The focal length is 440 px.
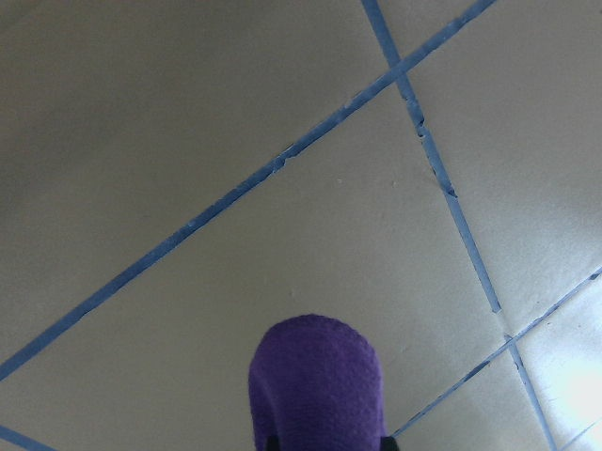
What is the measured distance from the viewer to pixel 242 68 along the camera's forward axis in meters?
0.276

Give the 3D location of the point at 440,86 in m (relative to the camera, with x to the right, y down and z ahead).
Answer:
(0.108, -0.109, 0.338)

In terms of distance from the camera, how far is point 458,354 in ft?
1.693

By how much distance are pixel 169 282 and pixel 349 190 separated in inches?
6.12

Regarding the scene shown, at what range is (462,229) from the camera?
0.421m

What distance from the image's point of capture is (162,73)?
10.23 inches

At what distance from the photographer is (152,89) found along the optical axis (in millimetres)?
262

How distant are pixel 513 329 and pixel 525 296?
0.164ft

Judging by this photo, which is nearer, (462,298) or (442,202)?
(442,202)

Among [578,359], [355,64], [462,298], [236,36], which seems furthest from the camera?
[578,359]

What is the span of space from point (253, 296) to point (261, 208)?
0.080 metres

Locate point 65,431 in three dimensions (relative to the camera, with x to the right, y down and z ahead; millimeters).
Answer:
(-189, 164, 349)

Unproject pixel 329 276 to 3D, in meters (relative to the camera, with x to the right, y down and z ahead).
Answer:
(0.025, 0.043, 0.384)

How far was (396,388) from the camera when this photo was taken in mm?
498

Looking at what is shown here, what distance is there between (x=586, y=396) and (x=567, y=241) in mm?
381

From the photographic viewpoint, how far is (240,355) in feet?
1.265

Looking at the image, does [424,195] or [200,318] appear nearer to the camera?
[200,318]

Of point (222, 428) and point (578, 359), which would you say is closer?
point (222, 428)

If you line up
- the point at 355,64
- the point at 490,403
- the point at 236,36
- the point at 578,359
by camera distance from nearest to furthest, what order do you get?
the point at 236,36 < the point at 355,64 < the point at 490,403 < the point at 578,359

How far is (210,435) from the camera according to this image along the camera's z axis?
0.416 metres

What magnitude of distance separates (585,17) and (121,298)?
433 mm

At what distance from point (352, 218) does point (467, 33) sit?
0.164m

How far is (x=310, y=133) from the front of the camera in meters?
0.315
